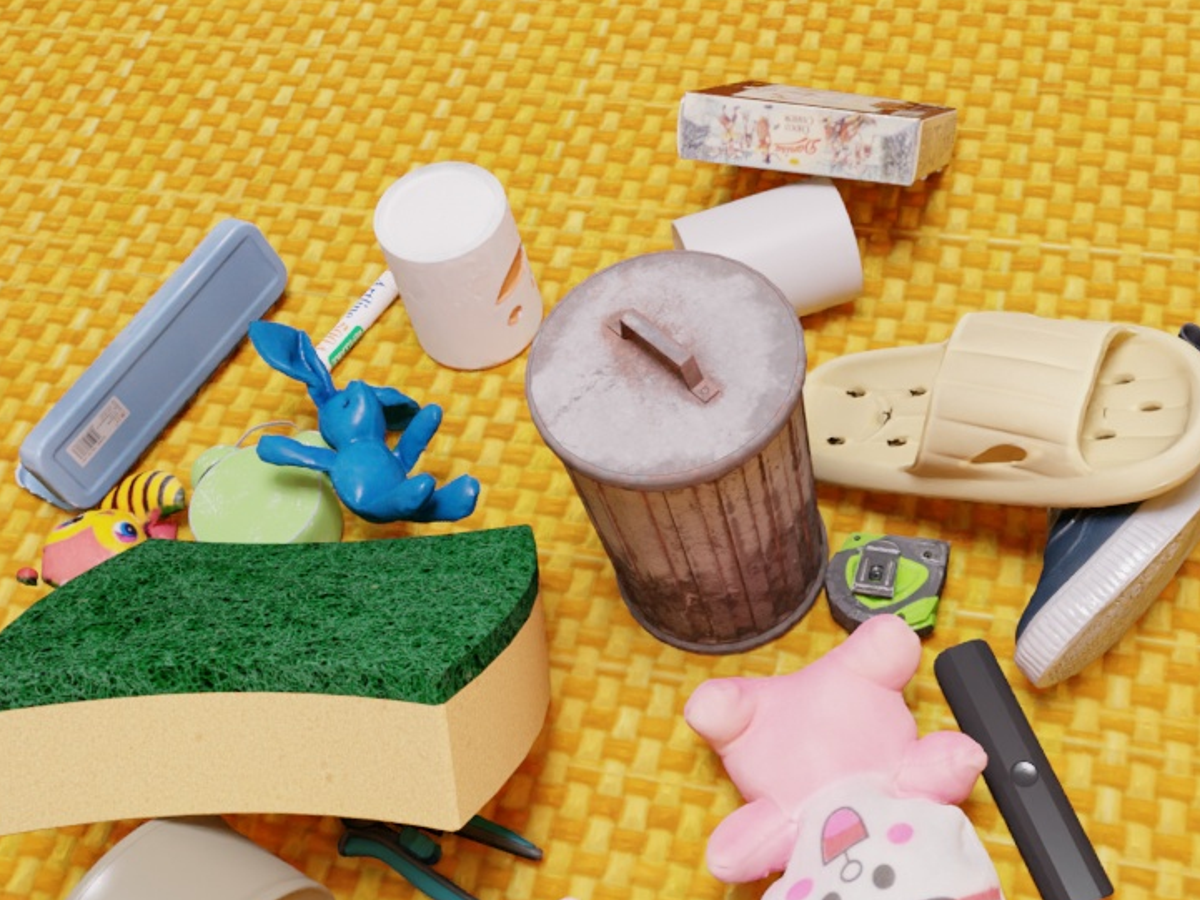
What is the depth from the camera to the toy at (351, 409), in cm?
86.3
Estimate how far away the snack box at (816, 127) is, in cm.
95.3
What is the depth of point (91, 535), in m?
0.869
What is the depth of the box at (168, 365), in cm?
96.1
